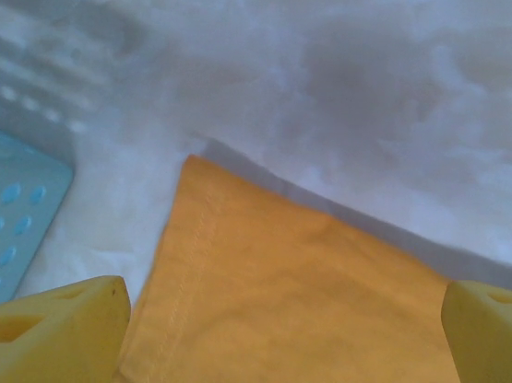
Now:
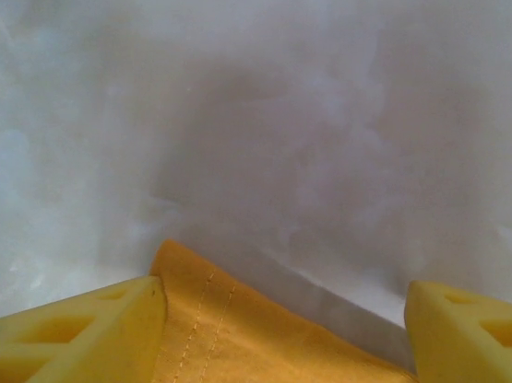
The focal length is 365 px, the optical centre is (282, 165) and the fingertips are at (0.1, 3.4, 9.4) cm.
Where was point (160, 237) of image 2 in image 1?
[189, 157]
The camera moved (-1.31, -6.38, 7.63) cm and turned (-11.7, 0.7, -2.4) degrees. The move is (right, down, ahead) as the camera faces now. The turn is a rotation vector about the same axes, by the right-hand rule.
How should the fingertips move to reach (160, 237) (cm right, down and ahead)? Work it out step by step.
Match in image 1: (189, 157)
Lens distortion: small
Without the rotation = (189, 157) rotated by (11.7, -0.7, 2.4) degrees = (184, 77)
Disparity in y = 77 - 237 = -160 px
Pixels from centre = 77 - 165 = -88 px
Depth = (focal length · move down - pixels from centre · move ahead) / disparity = (365 · (-6.38) - (-88) · 7.63) / (-160) = (-2328.7 - (-671.44)) / (-160) = -1657.26 / (-160) = 10.4 cm
Right of the camera = (x - centre x) · depth / focal length = (160 - 282) · 10.4 / 365 = -3.5 cm
Down from the camera = (y - centre y) · depth / focal length = (237 - 165) · 10.4 / 365 = 2.1 cm
From the fingertips = (right, down, depth) - fingertips = (-3.5, 2.1, 10.4) - (0.1, 3.4, 9.4) = (-3.6, -1.3, 1.0) cm
If I closed now, would that point be between the fingertips? maybe
